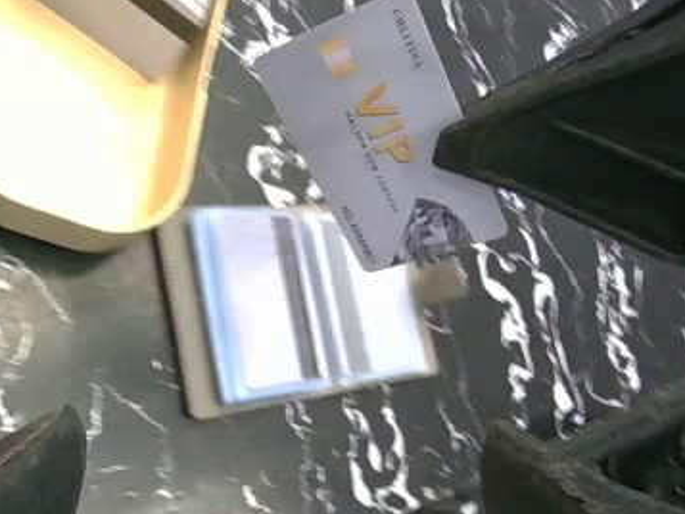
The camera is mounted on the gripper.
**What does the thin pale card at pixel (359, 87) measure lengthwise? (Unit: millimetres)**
84 mm

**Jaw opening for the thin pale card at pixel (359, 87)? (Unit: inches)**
1.9 in

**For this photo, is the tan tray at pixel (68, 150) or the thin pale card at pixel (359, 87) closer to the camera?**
the thin pale card

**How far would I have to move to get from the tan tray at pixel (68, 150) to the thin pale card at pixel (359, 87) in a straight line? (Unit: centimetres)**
17.5 cm

